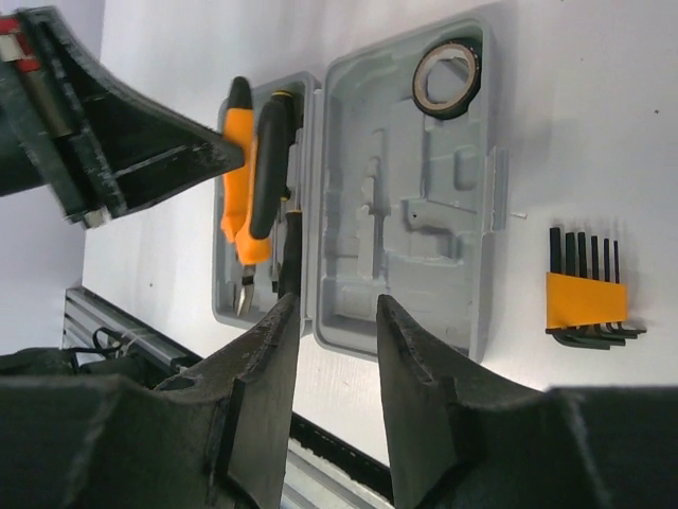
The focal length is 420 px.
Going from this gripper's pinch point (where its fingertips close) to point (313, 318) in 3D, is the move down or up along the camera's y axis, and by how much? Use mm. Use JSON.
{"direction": "down", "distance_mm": 29}

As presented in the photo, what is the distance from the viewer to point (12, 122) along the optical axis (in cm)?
18.4

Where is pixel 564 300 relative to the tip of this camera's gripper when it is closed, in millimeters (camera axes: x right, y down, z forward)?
(112, 6, 54)

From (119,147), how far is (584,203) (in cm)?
24.4

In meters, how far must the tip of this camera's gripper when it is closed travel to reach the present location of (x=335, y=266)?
0.149

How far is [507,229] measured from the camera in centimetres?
23.0

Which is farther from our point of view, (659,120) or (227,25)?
(227,25)

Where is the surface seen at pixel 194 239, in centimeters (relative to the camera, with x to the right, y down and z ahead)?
(-15.8, -1.6, 44.1)

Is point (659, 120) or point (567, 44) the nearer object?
point (659, 120)

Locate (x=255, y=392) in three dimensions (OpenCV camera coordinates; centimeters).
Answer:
(-1.4, 2.3, 6.9)

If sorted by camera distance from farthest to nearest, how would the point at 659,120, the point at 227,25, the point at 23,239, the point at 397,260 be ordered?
1. the point at 23,239
2. the point at 227,25
3. the point at 397,260
4. the point at 659,120

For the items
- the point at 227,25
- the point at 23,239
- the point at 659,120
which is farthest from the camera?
the point at 23,239

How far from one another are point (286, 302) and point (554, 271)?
0.151 meters

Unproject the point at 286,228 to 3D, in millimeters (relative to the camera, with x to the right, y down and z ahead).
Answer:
(-43, -20, 322)

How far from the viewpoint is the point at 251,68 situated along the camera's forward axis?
1.256 ft

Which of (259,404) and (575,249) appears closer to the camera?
(259,404)

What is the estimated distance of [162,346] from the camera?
47.8 cm

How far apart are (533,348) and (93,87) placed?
0.260 m

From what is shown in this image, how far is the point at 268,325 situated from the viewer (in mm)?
109

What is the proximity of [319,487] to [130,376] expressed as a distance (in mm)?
272

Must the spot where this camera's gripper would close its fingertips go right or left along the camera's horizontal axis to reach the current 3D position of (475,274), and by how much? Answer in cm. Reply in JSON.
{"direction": "right", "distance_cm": 7.5}

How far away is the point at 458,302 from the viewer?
9.64 inches

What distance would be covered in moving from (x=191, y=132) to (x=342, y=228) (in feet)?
0.389

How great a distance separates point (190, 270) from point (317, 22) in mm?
275

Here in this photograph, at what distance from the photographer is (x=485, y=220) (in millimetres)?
213

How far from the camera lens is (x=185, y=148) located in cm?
24.2

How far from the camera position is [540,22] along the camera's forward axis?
222 mm
